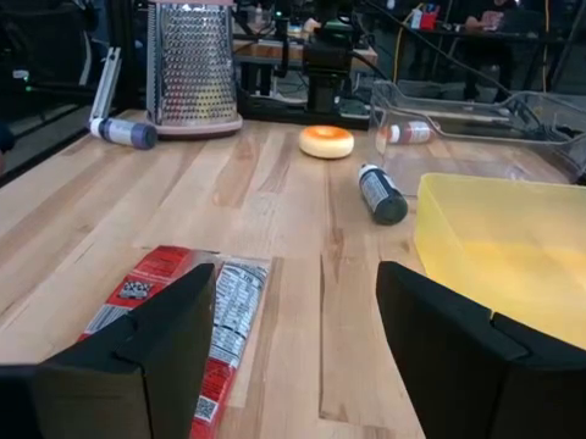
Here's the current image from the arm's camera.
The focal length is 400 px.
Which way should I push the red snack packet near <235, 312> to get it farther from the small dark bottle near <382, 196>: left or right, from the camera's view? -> Left.
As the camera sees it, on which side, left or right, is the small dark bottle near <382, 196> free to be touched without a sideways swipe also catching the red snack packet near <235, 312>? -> Right.
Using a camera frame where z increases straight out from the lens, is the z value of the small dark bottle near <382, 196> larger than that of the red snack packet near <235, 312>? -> Yes.
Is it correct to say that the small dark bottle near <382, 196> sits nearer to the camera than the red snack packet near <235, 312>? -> No.
